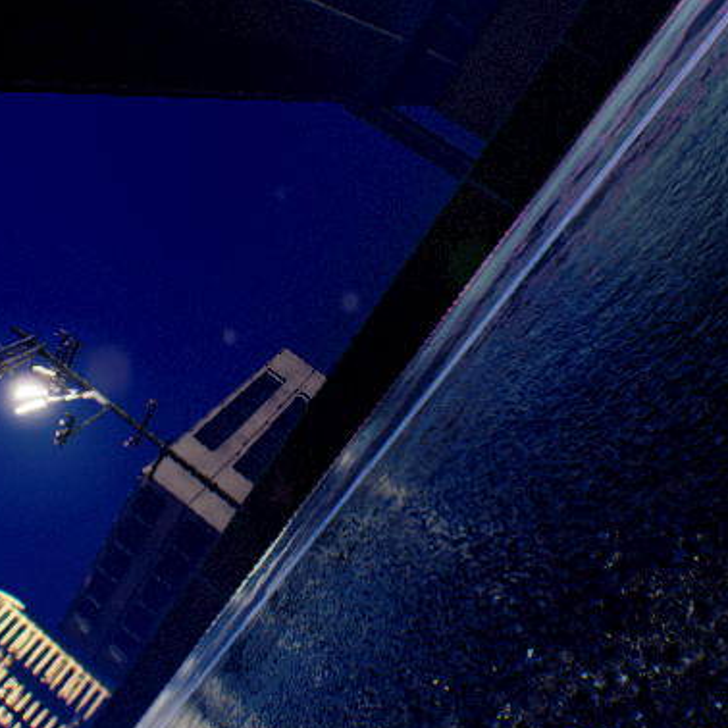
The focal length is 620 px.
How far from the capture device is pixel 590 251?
3.43m

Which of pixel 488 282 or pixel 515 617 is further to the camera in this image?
pixel 488 282

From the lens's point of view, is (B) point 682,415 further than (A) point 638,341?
No

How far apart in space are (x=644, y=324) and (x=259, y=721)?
265cm

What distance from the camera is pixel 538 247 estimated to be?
579cm

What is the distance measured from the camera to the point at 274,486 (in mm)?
16837

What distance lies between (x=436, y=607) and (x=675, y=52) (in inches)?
244

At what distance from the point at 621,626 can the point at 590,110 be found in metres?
12.3

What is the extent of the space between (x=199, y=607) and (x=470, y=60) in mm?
20244

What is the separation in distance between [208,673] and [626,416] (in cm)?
788

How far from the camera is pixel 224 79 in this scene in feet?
92.7

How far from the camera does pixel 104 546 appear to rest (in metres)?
35.0

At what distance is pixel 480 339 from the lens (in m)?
5.19

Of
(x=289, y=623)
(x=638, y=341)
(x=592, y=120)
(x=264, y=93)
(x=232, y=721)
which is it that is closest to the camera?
(x=638, y=341)

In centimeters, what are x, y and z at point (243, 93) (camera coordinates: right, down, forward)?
(-635, -1417, 3071)

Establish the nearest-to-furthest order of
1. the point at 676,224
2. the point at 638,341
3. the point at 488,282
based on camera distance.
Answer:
the point at 638,341, the point at 676,224, the point at 488,282

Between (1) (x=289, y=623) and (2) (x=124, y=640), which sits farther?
(2) (x=124, y=640)

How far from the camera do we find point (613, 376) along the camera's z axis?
6.18ft

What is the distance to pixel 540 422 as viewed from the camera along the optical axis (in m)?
2.22

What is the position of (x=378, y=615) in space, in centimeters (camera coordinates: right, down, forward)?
(4, 96, 247)

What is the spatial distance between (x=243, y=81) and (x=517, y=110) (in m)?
22.5

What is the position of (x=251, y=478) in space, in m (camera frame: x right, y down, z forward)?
(-7.07, 6.91, 37.59)

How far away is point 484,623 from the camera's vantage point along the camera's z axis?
5.15 feet
